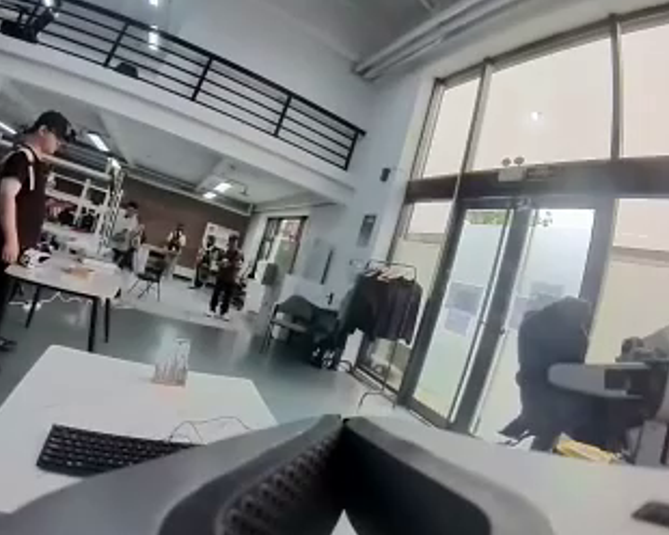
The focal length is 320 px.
Measured from the camera, the surface at [588, 175] is 2.29 m away.
The distance of the surface at [72, 74] from the surface at [72, 39] is about 0.61 m.
In camera coordinates, the surface at [72, 74] has a depth of 2.89 m.
From the lens, the surface at [383, 29] is about 4.48 m away.
Measured from the camera, the surface at [521, 313] is 2.65 m away.
Comparing the surface at [72, 39] with the surface at [316, 11], the object at greater depth is the surface at [316, 11].
